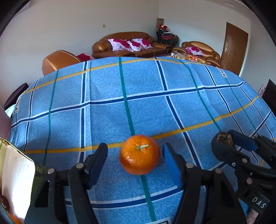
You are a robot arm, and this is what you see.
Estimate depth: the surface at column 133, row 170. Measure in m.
about 0.10 m
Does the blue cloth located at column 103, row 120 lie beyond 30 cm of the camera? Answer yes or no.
no
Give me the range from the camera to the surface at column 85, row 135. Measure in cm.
about 14 cm
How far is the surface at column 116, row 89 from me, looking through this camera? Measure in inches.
about 7 in
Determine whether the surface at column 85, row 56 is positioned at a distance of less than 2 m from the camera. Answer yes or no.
yes
